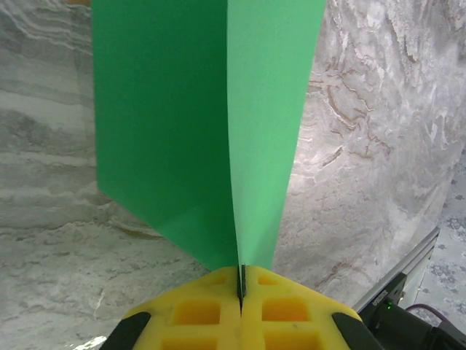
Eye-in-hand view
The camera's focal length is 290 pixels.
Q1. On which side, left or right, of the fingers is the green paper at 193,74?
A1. left

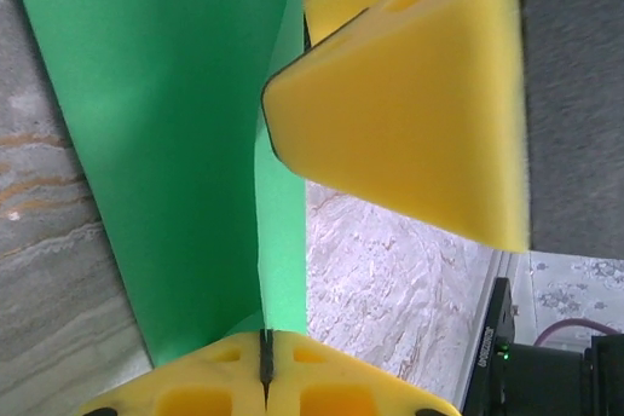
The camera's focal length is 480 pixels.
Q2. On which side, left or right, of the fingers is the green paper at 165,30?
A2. left

